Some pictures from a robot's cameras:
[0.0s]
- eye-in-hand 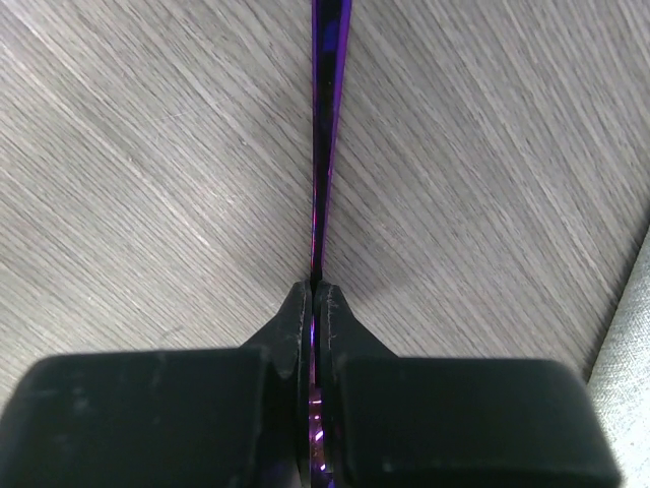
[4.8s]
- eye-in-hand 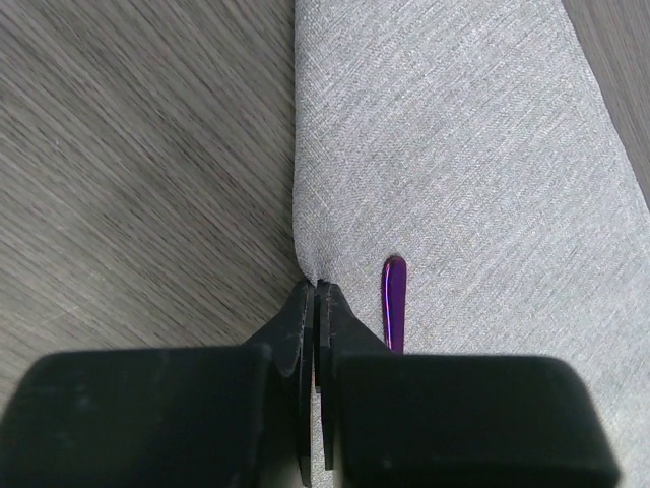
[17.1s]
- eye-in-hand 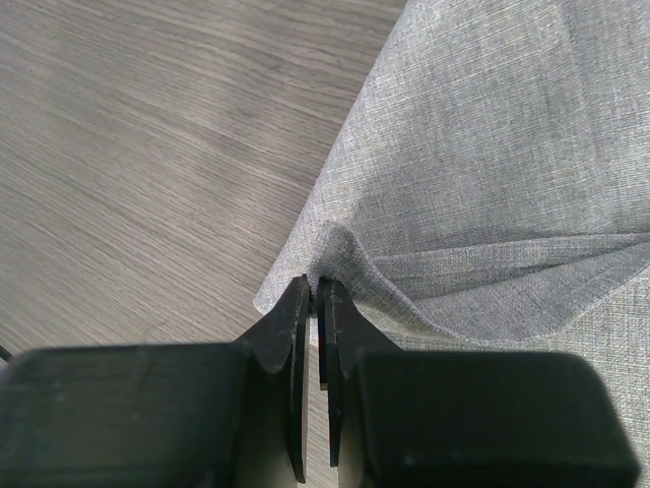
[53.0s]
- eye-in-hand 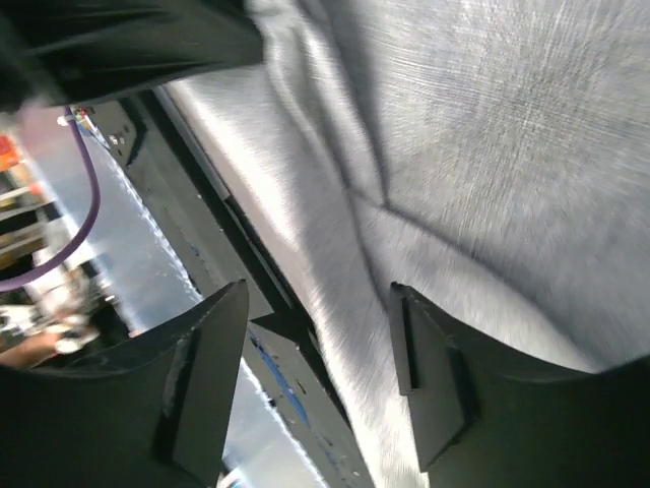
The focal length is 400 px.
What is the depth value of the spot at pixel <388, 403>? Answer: Approximately 189 mm
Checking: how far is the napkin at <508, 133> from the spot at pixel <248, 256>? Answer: Approximately 209 mm
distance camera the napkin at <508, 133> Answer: Approximately 117 mm
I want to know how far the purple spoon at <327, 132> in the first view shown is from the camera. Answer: Approximately 129 mm
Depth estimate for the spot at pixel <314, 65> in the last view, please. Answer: Approximately 148 mm
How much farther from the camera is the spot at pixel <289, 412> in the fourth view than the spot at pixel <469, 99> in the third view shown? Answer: 211 mm
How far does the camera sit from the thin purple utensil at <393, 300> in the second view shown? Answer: Approximately 168 mm
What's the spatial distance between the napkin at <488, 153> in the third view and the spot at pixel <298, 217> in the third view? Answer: Approximately 93 mm
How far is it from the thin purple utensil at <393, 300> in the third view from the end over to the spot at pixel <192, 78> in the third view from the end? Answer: Approximately 112 mm
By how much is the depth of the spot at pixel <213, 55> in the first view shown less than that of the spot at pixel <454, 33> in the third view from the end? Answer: 36 mm
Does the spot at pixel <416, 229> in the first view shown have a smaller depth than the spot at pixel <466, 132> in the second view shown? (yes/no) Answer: Yes
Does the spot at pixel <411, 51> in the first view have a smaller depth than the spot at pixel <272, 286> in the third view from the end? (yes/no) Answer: Yes
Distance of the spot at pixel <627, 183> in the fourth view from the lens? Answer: Approximately 102 mm
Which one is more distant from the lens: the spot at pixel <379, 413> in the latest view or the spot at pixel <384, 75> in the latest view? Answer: The spot at pixel <379, 413> in the latest view
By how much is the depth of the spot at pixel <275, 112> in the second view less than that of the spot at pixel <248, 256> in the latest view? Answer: 153 mm
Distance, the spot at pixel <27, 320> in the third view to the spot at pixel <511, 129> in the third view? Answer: Approximately 351 mm
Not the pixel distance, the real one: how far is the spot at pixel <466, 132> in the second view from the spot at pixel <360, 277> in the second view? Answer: Approximately 76 mm
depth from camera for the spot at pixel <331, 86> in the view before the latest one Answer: Approximately 185 mm
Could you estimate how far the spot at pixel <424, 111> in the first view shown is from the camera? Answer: Approximately 127 mm
